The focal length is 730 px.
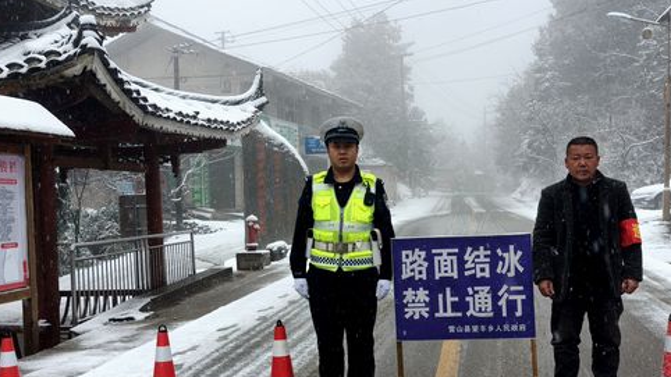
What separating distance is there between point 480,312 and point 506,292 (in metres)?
0.22

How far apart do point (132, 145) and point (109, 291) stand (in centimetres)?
348

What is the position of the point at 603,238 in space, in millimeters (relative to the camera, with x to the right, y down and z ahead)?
(1798, 334, 4764)

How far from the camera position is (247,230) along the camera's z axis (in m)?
17.1

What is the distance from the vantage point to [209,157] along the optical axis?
108ft

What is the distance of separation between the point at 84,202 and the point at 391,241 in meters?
28.0

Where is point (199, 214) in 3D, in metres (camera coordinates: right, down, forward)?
(-5.79, 1.18, 32.33)

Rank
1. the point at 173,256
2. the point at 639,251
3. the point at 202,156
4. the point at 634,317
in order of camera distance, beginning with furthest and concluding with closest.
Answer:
1. the point at 202,156
2. the point at 173,256
3. the point at 634,317
4. the point at 639,251

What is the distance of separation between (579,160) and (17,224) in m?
5.85

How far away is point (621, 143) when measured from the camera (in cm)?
4269

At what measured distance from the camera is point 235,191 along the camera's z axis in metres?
34.0

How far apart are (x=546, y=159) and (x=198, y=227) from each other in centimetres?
2912

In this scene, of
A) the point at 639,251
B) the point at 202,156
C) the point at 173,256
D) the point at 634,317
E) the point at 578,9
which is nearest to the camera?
the point at 639,251

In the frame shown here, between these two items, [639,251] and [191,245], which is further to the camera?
[191,245]

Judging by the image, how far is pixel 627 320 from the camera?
8373 millimetres

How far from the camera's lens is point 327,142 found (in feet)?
16.3

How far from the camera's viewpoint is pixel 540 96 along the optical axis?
170 feet

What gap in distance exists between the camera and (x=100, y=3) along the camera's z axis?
13.7m

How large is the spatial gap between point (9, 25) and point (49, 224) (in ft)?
14.0

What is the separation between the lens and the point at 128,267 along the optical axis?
39.1ft

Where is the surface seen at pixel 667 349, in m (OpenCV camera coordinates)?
(2.17, 1.05, 4.55)

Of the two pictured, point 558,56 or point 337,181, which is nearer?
point 337,181

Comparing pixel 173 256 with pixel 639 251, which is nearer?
pixel 639 251
